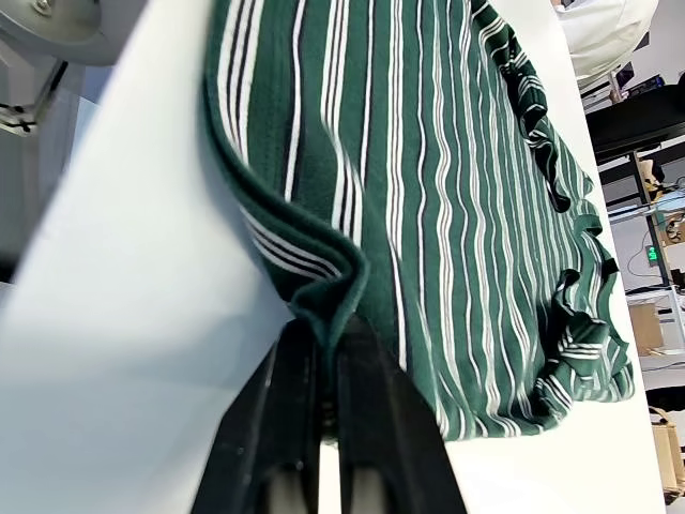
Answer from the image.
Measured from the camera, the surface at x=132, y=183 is 8.8 cm away.
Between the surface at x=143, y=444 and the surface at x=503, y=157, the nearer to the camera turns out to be the surface at x=143, y=444.
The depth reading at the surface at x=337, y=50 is 13.5 cm.
